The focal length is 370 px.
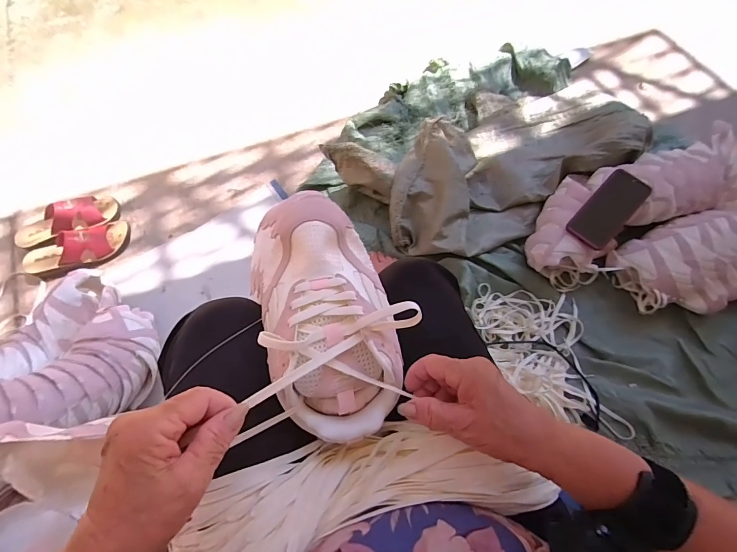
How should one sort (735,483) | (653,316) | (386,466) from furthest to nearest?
(653,316), (735,483), (386,466)

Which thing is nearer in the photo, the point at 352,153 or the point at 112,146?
the point at 352,153

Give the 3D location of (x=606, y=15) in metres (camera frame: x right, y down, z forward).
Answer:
(0.982, -1.076, 1.523)

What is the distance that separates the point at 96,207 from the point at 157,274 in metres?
0.23

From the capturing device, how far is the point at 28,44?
1.18 metres

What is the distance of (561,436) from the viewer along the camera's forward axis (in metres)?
0.26

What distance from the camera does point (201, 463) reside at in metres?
0.22

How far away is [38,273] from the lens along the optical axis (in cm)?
83.3

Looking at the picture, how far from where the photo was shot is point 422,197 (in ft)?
2.71

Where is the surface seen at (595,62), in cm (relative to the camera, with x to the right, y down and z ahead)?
(72.0, -67.8, 116.9)

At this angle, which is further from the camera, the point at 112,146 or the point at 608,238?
the point at 112,146

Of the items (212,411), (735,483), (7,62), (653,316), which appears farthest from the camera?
(7,62)

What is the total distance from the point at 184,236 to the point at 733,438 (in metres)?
1.22

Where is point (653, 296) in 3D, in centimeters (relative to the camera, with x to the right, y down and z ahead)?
(60.2, 4.2, 77.9)

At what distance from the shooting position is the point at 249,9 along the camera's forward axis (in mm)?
1209

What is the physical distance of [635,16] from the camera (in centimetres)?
145.7

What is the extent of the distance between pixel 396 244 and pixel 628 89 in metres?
0.93

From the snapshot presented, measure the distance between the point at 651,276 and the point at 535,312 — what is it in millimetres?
239

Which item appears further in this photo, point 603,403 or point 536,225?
point 536,225

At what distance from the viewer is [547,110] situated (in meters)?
0.94

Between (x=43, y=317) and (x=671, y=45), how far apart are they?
5.702 ft

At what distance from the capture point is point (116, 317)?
681 millimetres

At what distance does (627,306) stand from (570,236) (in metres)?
0.23
